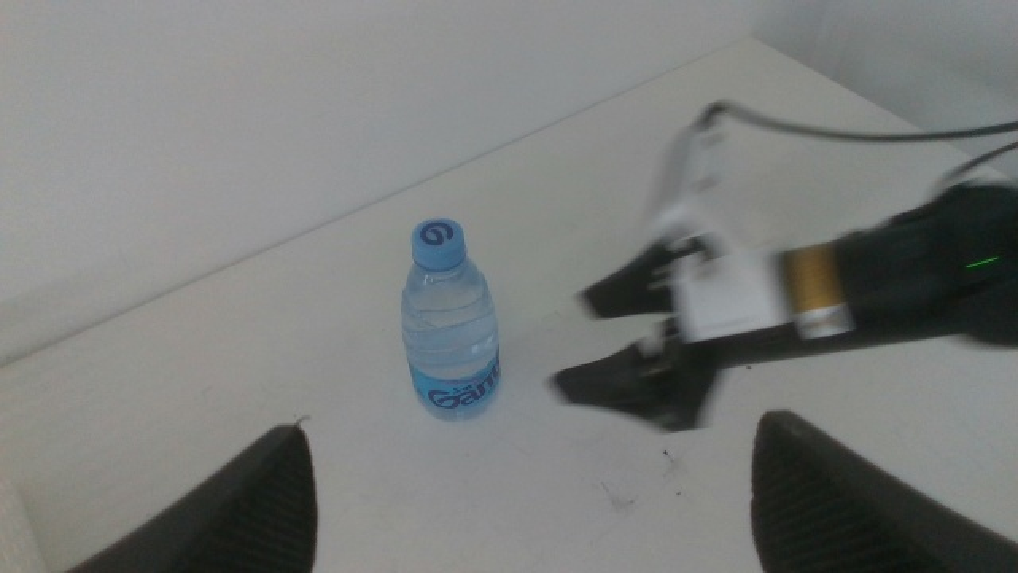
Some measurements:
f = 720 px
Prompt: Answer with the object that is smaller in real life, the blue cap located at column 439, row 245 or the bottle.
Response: The blue cap.

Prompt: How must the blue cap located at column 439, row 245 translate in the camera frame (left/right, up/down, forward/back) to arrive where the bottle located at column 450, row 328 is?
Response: Right 4 mm; down 50 mm; forward 34 mm.

